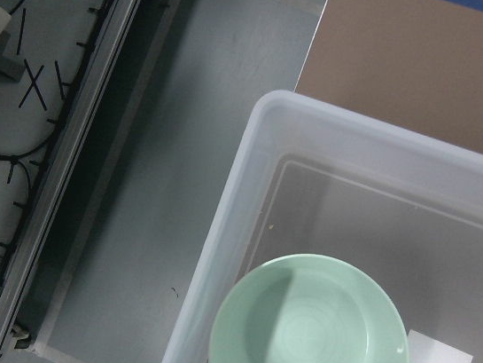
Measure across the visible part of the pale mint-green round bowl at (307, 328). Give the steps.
True span ≈ 12.1 cm
Edges: (213, 327), (403, 327)
Apparent span = 403 - 213 = 190 px
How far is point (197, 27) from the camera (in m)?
1.204
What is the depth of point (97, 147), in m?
1.192
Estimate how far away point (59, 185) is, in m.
1.081
